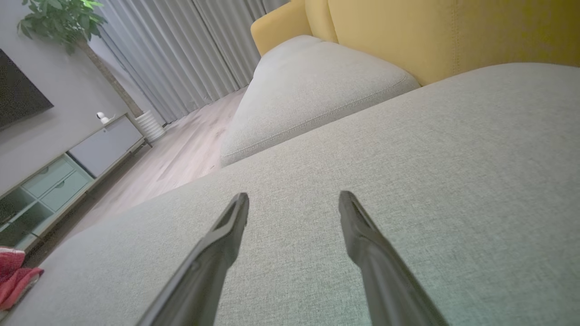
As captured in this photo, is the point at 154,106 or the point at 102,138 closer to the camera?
the point at 102,138

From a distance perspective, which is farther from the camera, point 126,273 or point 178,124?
point 178,124

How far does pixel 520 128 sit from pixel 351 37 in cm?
101.8

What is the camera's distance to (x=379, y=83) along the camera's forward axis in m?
0.53

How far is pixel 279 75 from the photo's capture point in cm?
92.4

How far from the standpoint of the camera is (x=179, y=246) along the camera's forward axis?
0.871 ft

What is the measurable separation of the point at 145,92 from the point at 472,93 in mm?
4332

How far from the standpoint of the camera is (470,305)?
124mm

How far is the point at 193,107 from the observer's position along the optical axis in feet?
12.09

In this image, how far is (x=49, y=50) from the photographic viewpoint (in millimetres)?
2299

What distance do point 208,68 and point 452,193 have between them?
3883 millimetres

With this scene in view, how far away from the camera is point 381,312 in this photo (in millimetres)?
62

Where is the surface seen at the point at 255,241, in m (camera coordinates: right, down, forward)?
(-0.035, 0.060, 0.221)

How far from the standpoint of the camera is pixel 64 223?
6.313 feet

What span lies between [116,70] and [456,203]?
13.901 ft

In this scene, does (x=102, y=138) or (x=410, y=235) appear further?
(x=102, y=138)

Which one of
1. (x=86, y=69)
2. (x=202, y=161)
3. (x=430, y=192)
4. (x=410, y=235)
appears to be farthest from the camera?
(x=86, y=69)

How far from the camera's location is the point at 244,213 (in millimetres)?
98

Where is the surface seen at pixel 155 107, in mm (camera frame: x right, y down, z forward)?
(-2234, -1227, 3665)

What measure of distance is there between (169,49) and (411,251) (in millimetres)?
4075

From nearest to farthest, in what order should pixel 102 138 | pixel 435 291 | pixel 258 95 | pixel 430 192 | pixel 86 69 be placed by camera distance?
pixel 435 291, pixel 430 192, pixel 258 95, pixel 102 138, pixel 86 69

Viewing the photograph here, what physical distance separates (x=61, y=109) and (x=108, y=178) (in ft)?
2.75

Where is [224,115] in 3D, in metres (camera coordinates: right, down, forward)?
(-0.750, -0.744, 2.524)
